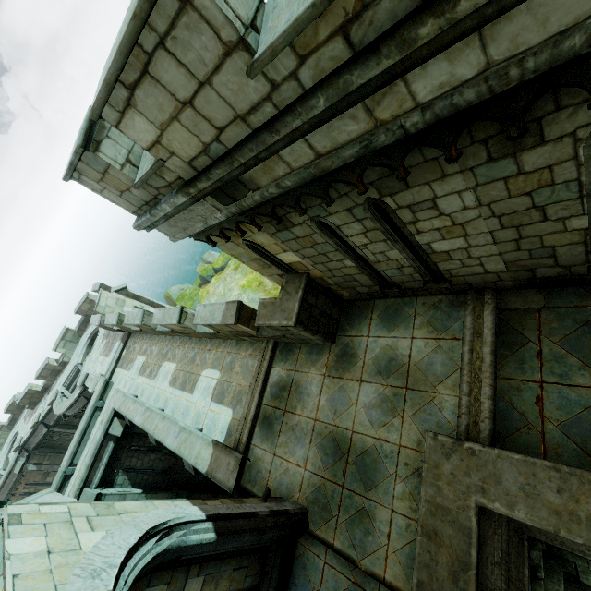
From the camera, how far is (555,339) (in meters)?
4.48

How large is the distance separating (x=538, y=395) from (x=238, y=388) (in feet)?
24.6

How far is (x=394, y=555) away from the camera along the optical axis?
15.3ft

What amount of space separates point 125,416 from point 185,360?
4.80 meters

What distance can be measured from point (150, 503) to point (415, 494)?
417 centimetres

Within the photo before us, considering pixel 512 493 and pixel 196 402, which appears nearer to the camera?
pixel 512 493

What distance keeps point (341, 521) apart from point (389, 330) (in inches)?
146

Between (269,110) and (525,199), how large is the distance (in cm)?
297

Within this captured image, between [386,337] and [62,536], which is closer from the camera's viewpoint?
[62,536]

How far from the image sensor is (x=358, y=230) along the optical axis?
4.64 meters

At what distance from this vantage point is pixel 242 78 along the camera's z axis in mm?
2594

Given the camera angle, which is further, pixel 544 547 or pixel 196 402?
pixel 196 402

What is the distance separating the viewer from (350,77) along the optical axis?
2.23m

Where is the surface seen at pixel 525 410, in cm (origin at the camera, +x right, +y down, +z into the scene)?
(341, 170, 438)

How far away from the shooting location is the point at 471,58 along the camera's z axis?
206 centimetres

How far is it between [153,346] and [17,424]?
28.5m

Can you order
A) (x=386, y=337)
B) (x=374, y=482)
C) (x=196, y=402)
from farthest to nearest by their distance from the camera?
(x=196, y=402) > (x=386, y=337) > (x=374, y=482)

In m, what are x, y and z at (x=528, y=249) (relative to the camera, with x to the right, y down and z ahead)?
(3.21, -0.63, 4.07)

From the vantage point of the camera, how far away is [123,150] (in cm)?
447

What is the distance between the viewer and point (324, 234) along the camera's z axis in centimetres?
496

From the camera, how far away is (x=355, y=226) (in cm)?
457

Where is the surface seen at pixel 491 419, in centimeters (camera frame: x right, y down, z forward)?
(299, 189, 450)

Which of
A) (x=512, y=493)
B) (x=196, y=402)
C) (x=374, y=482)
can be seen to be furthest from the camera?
(x=196, y=402)
